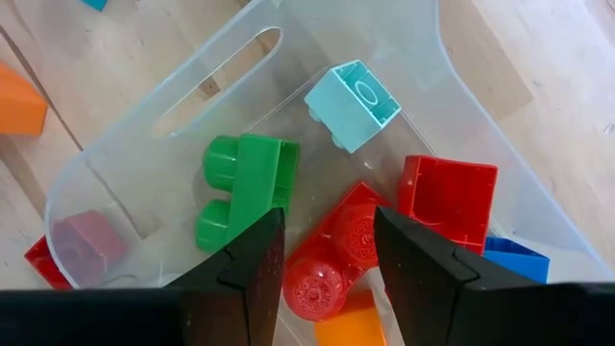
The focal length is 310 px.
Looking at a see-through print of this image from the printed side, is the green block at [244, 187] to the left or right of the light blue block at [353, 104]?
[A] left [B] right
A
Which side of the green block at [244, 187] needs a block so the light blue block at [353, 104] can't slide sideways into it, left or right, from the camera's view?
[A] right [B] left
A
